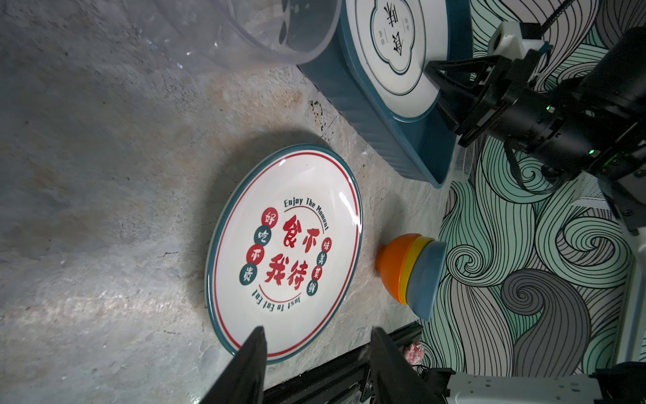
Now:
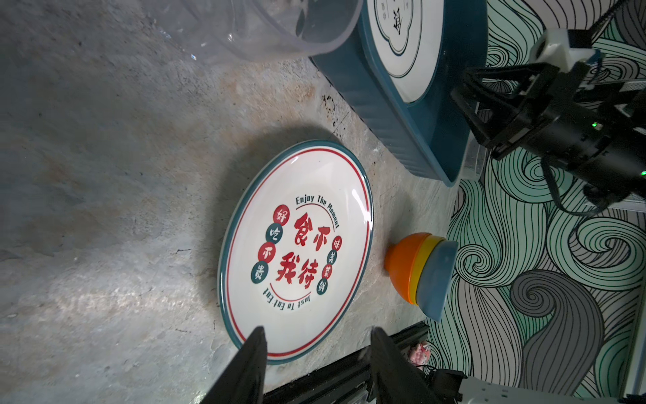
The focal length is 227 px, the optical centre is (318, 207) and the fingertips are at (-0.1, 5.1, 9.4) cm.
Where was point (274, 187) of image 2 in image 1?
[261, 190]
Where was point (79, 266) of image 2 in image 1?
[66, 270]
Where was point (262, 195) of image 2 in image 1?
[249, 198]
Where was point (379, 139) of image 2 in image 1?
[367, 142]
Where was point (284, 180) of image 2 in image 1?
[271, 184]
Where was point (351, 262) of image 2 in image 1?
[341, 263]
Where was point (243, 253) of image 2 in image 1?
[231, 256]
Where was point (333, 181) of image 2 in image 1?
[321, 183]
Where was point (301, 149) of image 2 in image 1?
[288, 153]
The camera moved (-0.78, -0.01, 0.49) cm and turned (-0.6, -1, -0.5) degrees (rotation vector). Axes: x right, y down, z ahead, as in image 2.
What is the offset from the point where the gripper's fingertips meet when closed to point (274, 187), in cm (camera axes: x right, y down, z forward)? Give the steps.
Match in image 1: (261, 190)
Lens distortion: small
With the camera's turn undone = (261, 190) rotated by (0.6, 1, 0.5) degrees = (265, 187)
Shift in x = 265 - 274 = -9 px, too small to triangulate
Depth by eye ≈ 18.8 cm
Right of the camera = (x - centre x) * depth / focal length = (274 - 318) * 18.8 / 227 = -3.6 cm
Down from the camera = (y - centre y) * depth / focal length = (187 - 207) * 18.8 / 227 = -1.7 cm
Offset = (right, down, depth) - fingertips = (-3.6, -1.7, 18.8) - (-0.1, 5.1, 9.4) = (-3.5, -6.8, 9.4) cm
Between the fingers? no
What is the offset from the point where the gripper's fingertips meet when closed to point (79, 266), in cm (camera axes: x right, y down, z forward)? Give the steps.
Match in image 1: (66, 270)
Lens distortion: small
With the camera's turn undone = (66, 270) rotated by (0.6, 1, 0.5) degrees = (75, 264)
Shift in x = 75 - 79 = -4 px, too small to triangulate
Depth by eye ≈ 11.6 cm
Right of the camera ≈ -12.2 cm
Down from the camera ≈ 2.8 cm
Offset = (right, down, depth) - fingertips = (-12.2, 2.8, 11.6) - (-0.1, 5.1, 9.4) = (-12.1, -2.3, 2.2) cm
Between the fingers? no
